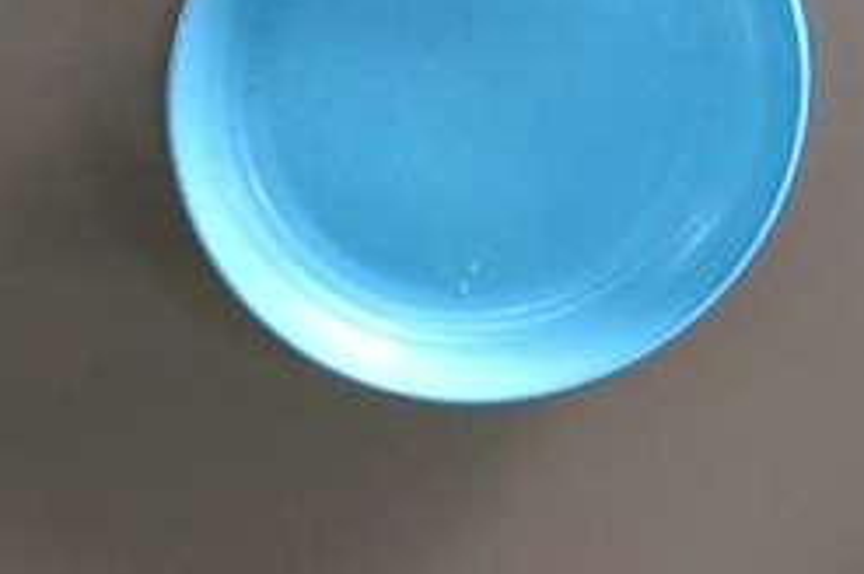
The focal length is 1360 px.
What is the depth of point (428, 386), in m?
0.454
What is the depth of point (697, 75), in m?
0.435
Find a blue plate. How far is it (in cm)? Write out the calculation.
Pixel: (487, 89)
Edge pixels: (169, 91), (806, 91)
Size in the image = 806 - 169 = 637 px
Real size ≈ 19.7 cm
Distance from the camera = focal length × real size / size in the image = 1360 × 19.7 / 637 = 42.1 cm
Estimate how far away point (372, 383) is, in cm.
45.2
